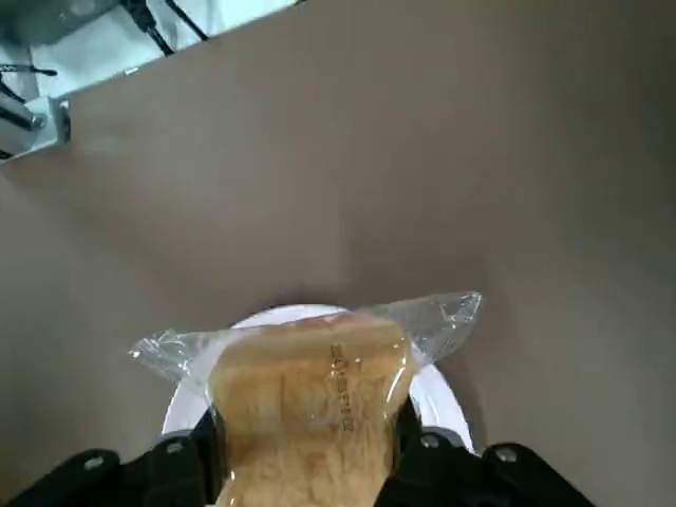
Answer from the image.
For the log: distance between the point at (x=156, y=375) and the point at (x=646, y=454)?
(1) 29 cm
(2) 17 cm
(1)
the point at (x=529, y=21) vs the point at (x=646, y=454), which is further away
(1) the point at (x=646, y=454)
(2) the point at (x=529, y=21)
(2)
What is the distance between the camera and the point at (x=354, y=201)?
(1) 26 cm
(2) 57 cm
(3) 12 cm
(1)
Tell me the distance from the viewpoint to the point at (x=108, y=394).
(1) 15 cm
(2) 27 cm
(2)
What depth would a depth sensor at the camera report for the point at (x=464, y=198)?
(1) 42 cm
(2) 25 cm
(2)
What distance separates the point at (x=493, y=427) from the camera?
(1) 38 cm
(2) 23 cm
(2)
